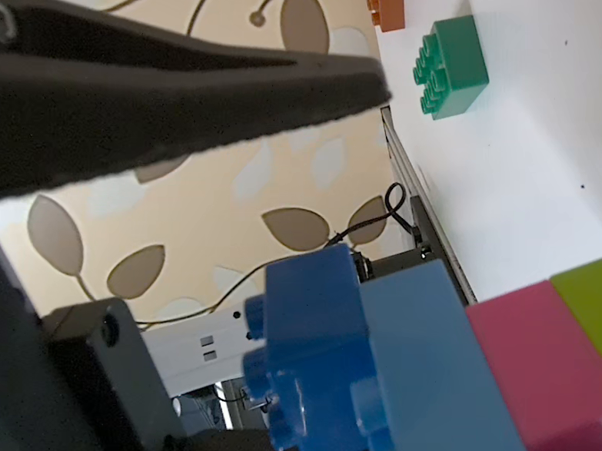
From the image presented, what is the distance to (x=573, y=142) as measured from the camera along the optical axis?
14.2 cm

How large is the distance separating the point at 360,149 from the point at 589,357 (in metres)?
0.80

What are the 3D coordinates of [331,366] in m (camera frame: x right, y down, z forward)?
(0.007, 0.025, 0.102)

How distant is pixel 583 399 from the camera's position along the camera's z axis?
76 millimetres

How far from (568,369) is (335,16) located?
2.395ft

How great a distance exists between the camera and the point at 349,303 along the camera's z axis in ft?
0.35

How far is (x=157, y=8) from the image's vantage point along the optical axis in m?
0.76

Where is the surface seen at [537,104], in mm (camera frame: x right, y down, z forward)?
(82, -40, 167)

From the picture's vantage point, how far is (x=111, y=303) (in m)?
0.16

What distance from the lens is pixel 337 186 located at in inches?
35.24

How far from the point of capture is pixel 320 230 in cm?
93.7

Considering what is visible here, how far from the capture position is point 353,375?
103 millimetres

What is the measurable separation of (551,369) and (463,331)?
17 millimetres

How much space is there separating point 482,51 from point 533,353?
6.66 inches

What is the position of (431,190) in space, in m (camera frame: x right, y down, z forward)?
(0.121, -0.030, 0.474)

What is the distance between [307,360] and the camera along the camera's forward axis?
0.334ft
